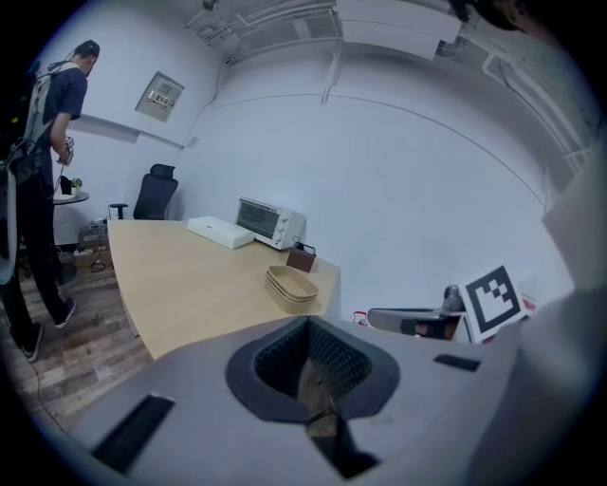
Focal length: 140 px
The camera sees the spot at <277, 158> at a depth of 1128 millimeters.
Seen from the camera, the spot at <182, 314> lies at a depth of 226 millimeters.
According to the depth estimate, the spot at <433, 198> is 783 millimeters from the camera.
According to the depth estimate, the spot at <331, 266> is 967 millimeters from the camera.
